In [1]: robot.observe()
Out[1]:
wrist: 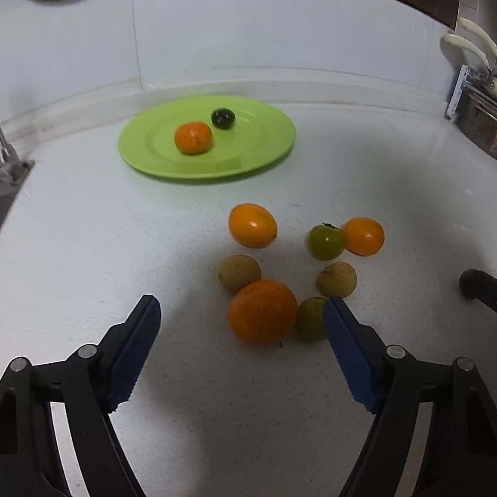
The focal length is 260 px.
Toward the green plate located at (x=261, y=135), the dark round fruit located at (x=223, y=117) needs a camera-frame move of 4.8 centimetres to the right, 2.4 centimetres down and 0.1 centimetres forward.
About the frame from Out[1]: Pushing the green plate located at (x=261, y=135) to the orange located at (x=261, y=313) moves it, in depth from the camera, closer
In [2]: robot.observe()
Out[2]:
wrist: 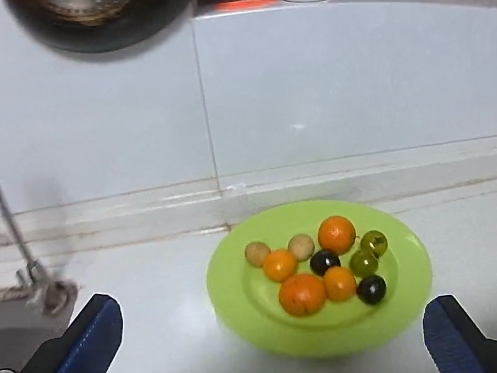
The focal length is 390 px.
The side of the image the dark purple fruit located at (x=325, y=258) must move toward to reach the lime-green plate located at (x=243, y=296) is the left.
